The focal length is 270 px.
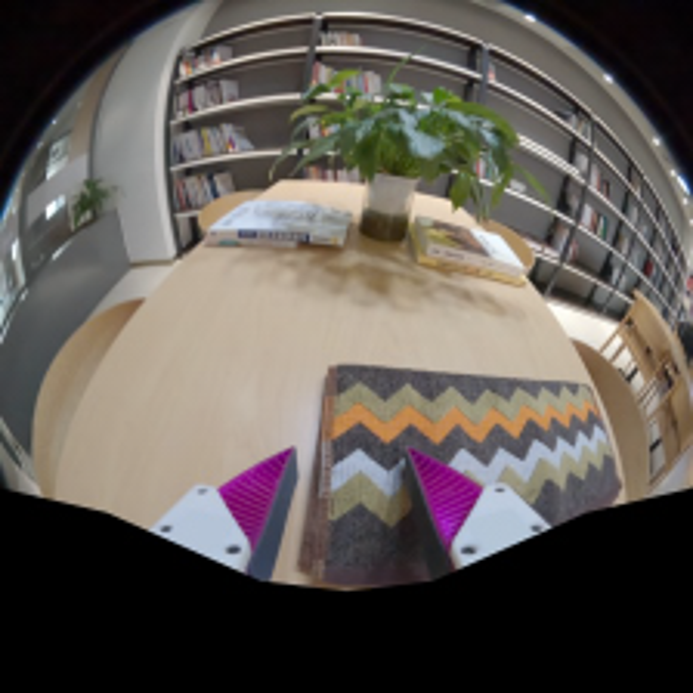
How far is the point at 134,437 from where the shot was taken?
0.178 metres

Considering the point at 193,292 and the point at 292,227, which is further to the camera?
the point at 292,227

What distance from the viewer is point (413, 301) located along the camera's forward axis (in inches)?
13.96

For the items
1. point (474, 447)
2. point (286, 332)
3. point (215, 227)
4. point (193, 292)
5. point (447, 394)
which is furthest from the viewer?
point (215, 227)

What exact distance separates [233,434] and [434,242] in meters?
0.411

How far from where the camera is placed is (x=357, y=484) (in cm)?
16.8

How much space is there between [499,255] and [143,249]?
2504 millimetres

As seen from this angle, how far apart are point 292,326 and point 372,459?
0.573ft

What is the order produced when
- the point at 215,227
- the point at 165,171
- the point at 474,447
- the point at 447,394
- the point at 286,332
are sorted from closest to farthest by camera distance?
the point at 474,447 < the point at 447,394 < the point at 286,332 < the point at 215,227 < the point at 165,171

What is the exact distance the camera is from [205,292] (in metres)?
0.336

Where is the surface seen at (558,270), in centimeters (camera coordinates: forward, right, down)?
(172.1, 182.2, -64.6)

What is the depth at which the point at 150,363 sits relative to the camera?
0.240 meters

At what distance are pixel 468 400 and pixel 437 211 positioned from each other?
0.689m

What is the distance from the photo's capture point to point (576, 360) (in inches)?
12.08

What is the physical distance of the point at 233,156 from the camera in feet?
4.448

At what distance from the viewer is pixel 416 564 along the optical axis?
0.127 m

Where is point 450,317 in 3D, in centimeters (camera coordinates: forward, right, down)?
(33.9, 13.6, -3.8)

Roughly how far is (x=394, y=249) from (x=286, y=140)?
1.750 metres

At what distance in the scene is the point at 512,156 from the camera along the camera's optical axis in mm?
1358

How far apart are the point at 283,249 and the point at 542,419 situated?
1.476ft

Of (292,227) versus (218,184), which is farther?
(218,184)

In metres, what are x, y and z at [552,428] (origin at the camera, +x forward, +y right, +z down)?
(0.205, 0.208, 0.084)

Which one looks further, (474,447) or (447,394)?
(447,394)
